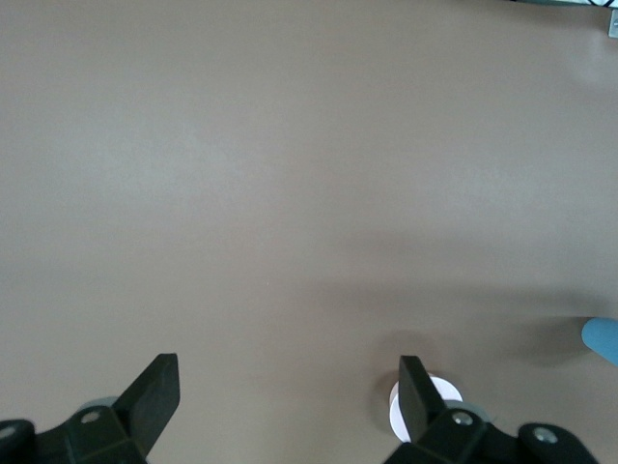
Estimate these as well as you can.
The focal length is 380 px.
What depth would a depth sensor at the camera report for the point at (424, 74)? 580 mm, roughly.
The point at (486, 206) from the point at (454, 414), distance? Approximately 559 mm.
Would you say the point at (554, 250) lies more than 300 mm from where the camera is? Yep.
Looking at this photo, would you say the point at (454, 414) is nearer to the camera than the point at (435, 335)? Yep.
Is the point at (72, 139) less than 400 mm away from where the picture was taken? Nope.
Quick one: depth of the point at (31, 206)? The camera is 569 mm from the point at (31, 206).
